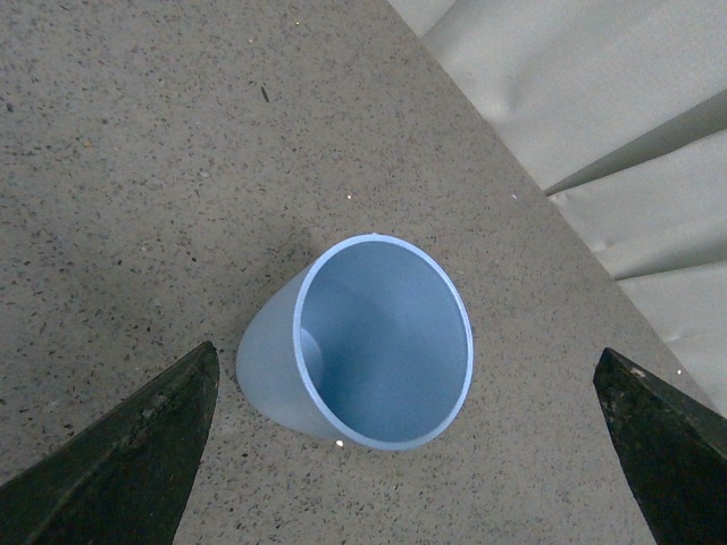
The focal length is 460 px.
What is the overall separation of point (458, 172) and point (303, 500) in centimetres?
27.6

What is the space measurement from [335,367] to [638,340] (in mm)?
377

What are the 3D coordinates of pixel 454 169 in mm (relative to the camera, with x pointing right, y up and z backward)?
(77, 93, -381)

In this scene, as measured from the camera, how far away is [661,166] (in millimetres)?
365

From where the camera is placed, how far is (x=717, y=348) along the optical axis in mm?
462

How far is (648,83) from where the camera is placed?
334 millimetres

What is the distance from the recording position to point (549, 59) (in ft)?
1.19

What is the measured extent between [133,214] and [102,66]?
8.5 centimetres

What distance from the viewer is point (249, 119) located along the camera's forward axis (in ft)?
0.92

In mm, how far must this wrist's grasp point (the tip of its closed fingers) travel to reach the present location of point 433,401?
85

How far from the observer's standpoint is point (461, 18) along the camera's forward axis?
0.38 metres

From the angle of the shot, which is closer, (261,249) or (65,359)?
(65,359)

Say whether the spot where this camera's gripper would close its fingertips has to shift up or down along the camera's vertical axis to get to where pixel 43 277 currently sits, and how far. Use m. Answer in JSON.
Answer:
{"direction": "up", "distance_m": 0.022}

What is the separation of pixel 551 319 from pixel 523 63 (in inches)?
8.66

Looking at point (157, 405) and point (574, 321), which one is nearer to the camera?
point (157, 405)

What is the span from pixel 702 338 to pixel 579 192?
20.8 centimetres

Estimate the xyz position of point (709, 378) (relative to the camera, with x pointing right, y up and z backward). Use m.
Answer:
(0.382, -0.109, -0.496)

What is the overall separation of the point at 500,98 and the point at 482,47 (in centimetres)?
4.7

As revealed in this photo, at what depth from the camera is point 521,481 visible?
0.33 m

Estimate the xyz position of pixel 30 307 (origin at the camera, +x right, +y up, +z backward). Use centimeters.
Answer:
(-14.3, -1.2, -19.3)

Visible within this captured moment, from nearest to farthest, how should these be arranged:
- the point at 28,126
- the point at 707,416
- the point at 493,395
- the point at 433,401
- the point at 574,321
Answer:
the point at 707,416
the point at 433,401
the point at 28,126
the point at 493,395
the point at 574,321

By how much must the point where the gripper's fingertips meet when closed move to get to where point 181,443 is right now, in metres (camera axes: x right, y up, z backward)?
(-0.043, -0.009, 0.017)

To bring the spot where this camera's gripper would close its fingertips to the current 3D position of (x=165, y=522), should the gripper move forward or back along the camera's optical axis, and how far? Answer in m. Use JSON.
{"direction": "back", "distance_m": 0.020}

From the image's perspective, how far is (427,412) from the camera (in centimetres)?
17.5

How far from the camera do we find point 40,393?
18.7cm

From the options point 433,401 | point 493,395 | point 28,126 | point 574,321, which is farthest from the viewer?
point 574,321

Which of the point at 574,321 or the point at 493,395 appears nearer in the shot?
the point at 493,395
